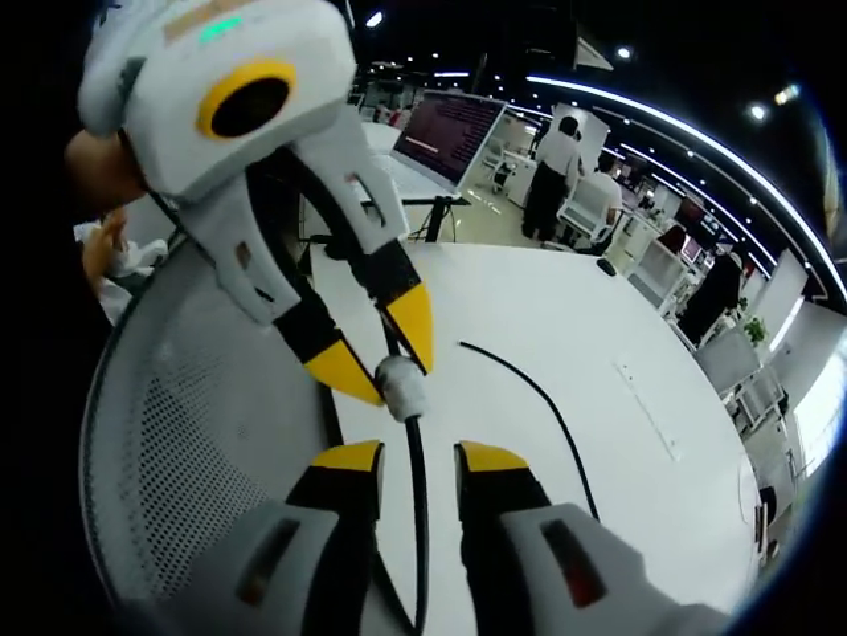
Question: How wide does the gland measure?
Answer: 0.8 in

Question: Tell me the distance from the viewpoint to the gland.
Answer: 4.9 in

